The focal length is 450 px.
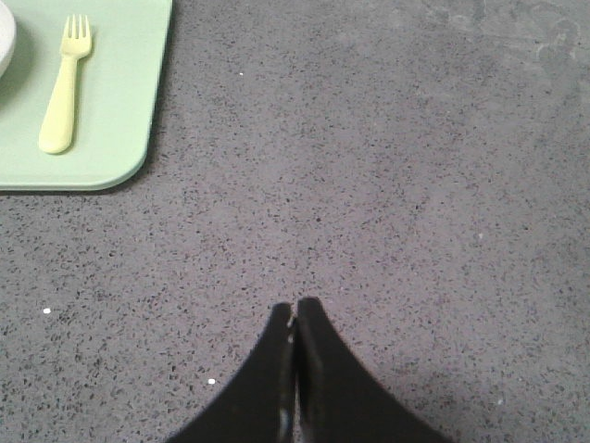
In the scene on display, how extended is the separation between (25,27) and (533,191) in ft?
1.500

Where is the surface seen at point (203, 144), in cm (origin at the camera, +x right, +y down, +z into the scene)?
(-7.1, -6.0, 35.1)

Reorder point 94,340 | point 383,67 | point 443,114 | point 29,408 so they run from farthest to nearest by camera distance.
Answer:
point 383,67 > point 443,114 > point 94,340 > point 29,408

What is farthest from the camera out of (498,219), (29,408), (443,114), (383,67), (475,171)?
(383,67)

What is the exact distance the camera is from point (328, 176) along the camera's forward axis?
34.2 centimetres

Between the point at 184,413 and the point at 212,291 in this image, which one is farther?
the point at 212,291

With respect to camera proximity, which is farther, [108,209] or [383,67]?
[383,67]

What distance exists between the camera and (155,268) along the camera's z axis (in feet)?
0.947

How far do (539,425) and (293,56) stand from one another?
339 millimetres

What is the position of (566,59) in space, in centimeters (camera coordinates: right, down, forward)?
(26.6, -15.8, 44.8)

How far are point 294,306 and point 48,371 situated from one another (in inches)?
5.47

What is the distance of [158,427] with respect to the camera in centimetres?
23.9

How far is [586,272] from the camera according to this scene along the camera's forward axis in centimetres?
31.1

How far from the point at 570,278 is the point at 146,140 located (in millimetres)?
308

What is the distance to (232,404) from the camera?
0.072 metres

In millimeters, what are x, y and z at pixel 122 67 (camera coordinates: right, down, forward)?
(-148, -133, 391)

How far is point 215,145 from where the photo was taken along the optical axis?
35.1 cm

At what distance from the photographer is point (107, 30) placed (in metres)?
0.419

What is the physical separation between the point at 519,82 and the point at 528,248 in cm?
18.6

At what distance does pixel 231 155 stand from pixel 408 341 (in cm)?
18.3

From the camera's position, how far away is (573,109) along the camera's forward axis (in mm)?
406

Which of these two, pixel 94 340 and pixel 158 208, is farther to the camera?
pixel 158 208

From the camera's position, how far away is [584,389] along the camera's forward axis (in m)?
0.266
